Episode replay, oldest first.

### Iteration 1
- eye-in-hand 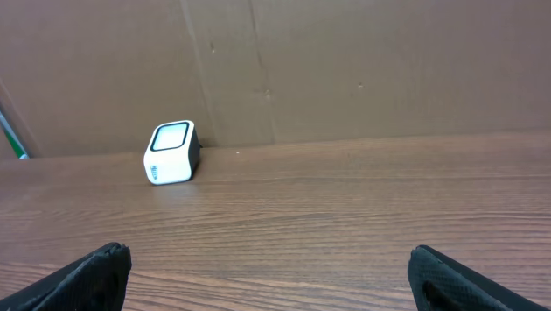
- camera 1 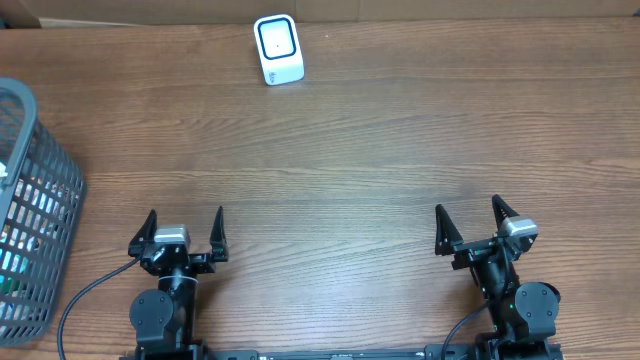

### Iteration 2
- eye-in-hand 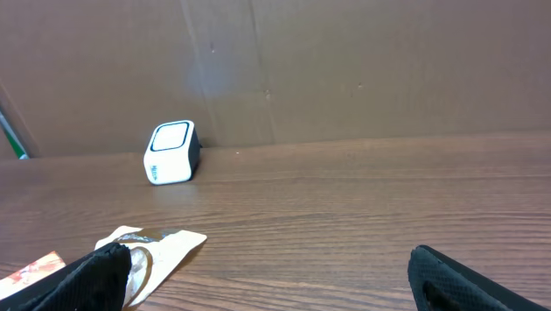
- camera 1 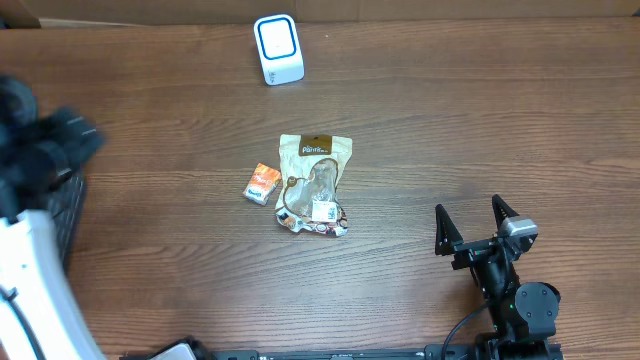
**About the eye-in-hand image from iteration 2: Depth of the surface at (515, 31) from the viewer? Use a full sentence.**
The photo places the surface at (515, 31) at a depth of 18.4 in.

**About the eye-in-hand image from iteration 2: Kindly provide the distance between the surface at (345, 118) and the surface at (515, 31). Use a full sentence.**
The estimated distance from the surface at (515, 31) to the surface at (345, 118) is 12.2 in.

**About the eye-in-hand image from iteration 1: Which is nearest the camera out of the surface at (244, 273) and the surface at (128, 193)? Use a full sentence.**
Between the surface at (244, 273) and the surface at (128, 193), the one that comes first in depth is the surface at (244, 273).

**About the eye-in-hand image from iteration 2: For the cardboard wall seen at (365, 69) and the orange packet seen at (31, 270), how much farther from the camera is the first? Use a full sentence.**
From the viewpoint, the cardboard wall seen at (365, 69) is farther than the orange packet seen at (31, 270) by approximately 6.2 in.

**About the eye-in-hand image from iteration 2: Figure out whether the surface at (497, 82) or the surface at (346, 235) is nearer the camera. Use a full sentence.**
Weighing the surface at (346, 235) against the surface at (497, 82) for camera distance, the nearer is the surface at (346, 235).

